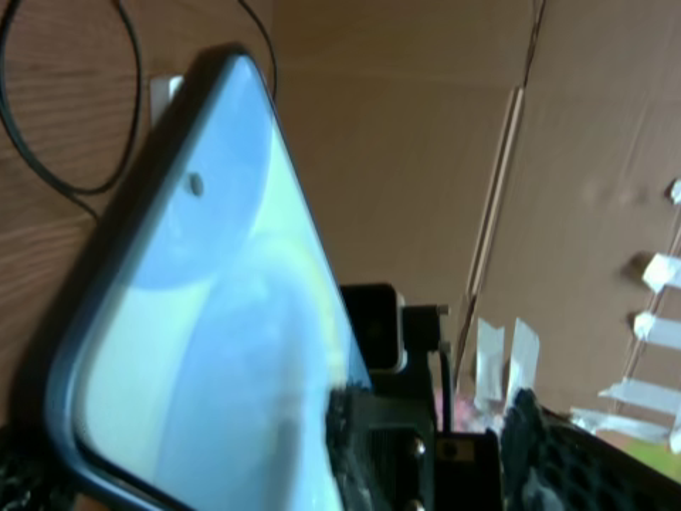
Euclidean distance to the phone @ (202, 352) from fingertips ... 3.2cm.
